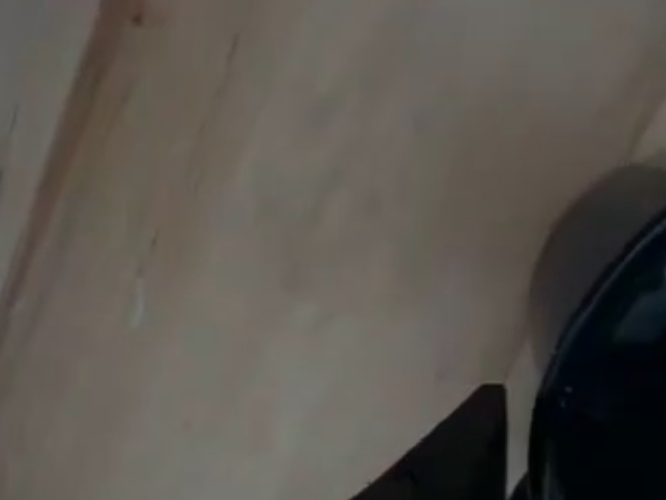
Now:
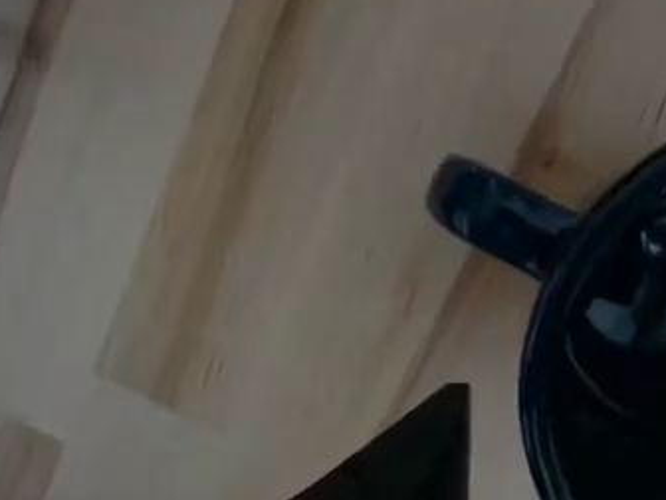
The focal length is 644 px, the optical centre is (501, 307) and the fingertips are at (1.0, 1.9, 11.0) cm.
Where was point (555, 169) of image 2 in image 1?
[147, 26]
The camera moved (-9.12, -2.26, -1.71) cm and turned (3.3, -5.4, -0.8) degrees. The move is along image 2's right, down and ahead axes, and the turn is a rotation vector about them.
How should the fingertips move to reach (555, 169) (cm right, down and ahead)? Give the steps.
In image 1: (147, 26)
Lens distortion: small
Without the rotation = (147, 26) rotated by (-3.3, 5.4, 0.8) degrees = (233, 76)
Disparity in x = 233 - 555 = -322 px
Pixels from centre = 233 - 501 = -268 px
Depth = (focal length * move right - pixels from centre * move ahead) / disparity = (644 * (-9.12) - (-268) * (-1.71)) / (-322) = (-5873.28 - 458.28) / (-322) = -6331.56 / (-322) = 19.7 cm
Right of the camera = (x - centre x) * depth / focal length = (555 - 501) * 19.7 / 644 = 1.7 cm
Down from the camera = (y - centre y) * depth / focal length = (169 - 307) * 19.7 / 644 = -4.2 cm
Offset = (right, down, depth) - fingertips = (1.7, -4.2, 19.7) - (1.0, 1.9, 11.0) = (0.7, -6.1, 8.7) cm
Is that point where the fingertips would close? no
